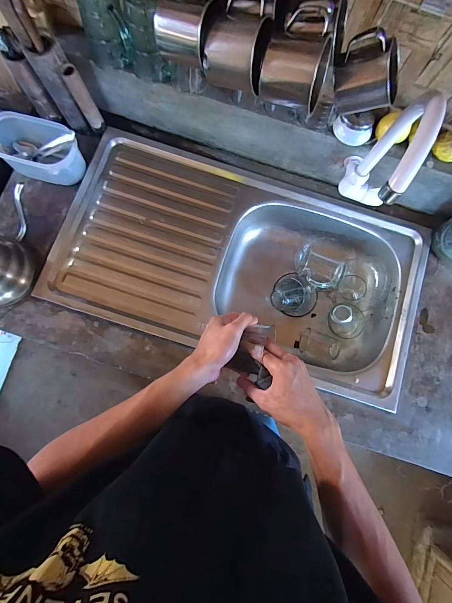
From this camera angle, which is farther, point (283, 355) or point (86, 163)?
point (86, 163)

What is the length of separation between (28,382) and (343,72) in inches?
64.23

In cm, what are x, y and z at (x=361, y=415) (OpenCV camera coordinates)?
(26.8, 22.5, 62.0)

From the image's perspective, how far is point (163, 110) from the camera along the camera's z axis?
65.2cm

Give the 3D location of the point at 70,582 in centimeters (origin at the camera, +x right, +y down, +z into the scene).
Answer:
(-9.5, 17.1, 19.1)

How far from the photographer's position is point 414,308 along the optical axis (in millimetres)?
649

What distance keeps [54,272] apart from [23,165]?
224 mm

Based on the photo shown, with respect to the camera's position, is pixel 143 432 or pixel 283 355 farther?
pixel 283 355

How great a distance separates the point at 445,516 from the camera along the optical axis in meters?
1.439

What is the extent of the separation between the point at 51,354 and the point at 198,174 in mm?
1184

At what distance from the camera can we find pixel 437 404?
63.1 centimetres

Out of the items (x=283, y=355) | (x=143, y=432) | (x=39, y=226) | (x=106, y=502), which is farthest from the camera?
(x=39, y=226)

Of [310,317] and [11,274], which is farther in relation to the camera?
[310,317]

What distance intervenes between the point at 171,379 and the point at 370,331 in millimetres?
501

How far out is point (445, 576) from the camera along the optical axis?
1.221 meters

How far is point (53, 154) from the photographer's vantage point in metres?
0.635

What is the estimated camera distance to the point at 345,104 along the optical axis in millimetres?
378

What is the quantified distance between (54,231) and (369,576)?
751 mm

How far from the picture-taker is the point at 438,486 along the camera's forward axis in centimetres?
144.6

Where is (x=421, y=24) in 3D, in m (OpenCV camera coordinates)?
(0.290, -0.409, 0.463)

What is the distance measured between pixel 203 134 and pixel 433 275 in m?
0.586

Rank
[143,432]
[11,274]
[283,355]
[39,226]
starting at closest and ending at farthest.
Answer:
[143,432] < [283,355] < [11,274] < [39,226]

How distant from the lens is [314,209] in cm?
70.2
